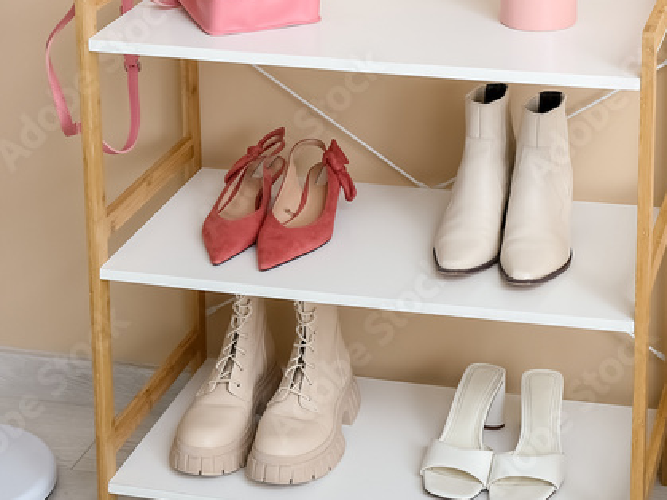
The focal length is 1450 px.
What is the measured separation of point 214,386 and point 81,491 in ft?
1.01

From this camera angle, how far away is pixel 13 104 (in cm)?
238

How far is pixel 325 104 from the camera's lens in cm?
225

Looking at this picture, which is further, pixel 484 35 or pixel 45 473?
pixel 45 473

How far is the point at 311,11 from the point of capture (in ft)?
6.31

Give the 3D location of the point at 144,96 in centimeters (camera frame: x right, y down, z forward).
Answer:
(-30, -24, 230)

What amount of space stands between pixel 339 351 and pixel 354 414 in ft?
0.35

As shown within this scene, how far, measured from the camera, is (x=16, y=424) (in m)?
2.50

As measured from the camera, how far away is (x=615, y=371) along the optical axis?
2278mm

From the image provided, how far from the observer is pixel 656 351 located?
2.23m

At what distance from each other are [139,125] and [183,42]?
0.34 metres

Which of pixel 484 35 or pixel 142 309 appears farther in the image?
pixel 142 309

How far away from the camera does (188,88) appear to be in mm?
2264

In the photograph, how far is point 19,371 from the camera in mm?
2562

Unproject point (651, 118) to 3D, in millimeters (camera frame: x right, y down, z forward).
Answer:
(379, -156, 1706)

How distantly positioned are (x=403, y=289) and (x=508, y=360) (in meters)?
0.44

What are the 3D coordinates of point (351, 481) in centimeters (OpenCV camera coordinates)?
(3, 33, 211)

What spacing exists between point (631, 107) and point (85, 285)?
38.0 inches

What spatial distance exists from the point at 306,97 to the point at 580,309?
0.61 meters

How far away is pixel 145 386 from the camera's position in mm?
2295

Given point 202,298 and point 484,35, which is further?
point 202,298
